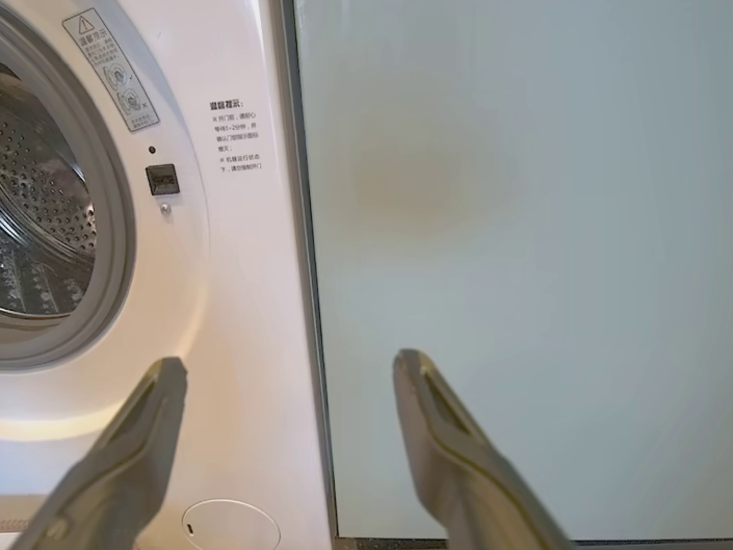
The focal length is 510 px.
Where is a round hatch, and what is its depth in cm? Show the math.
Location: (229, 528)
Edge pixels: (182, 526), (281, 533)
Span in the image = √((281 − 182)² + (533 − 526)²) = 99 px
Actual span ≈ 11.2 cm
Depth = focal length × actual span ÷ span in the image = 510 × 11.2 ÷ 99 = 57.7 cm
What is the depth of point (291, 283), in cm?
40.0
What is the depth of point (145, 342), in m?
0.465
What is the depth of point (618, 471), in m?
0.468
